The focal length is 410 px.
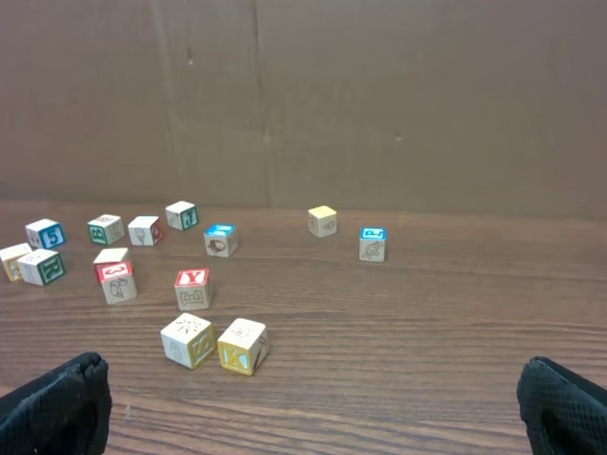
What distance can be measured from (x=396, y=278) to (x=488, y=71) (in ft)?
0.980

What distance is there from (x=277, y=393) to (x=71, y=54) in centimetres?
57.7

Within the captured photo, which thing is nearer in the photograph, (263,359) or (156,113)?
(263,359)

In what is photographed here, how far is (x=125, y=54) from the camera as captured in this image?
23.38 inches

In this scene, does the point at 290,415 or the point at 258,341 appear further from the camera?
the point at 258,341

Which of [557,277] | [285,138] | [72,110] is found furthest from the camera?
[72,110]

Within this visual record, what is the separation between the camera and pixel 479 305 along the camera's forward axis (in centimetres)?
40.4

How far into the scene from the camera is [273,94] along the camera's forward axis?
579 mm

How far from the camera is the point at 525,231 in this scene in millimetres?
542

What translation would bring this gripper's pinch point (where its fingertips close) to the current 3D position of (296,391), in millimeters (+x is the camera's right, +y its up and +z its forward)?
(-10, -93, 225)

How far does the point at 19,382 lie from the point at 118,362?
0.075 m

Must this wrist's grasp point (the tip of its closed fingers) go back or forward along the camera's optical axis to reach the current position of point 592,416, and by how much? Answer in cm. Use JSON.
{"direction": "back", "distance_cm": 2.7}

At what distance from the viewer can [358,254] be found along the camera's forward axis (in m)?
0.508

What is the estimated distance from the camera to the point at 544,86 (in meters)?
0.511

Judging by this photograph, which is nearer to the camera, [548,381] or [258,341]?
[548,381]

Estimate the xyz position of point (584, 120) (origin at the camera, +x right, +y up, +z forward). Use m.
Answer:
(0.373, 0.142, 0.520)

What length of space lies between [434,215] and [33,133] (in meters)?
0.658

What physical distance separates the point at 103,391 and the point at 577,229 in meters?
0.617

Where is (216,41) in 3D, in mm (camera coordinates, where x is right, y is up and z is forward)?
(-117, 253, 560)

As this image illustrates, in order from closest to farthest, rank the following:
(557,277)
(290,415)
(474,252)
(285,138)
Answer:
(290,415)
(557,277)
(474,252)
(285,138)

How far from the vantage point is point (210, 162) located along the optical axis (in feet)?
2.117

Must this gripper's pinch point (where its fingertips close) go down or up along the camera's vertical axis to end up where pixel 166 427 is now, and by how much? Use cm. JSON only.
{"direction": "down", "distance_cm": 10.9}

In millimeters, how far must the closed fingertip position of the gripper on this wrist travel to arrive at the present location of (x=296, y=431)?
222

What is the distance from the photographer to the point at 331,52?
0.539m

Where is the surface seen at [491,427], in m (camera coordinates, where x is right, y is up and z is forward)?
(0.132, -0.140, 0.280)

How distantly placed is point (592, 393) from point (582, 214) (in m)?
0.623

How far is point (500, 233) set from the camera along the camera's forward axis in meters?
0.541
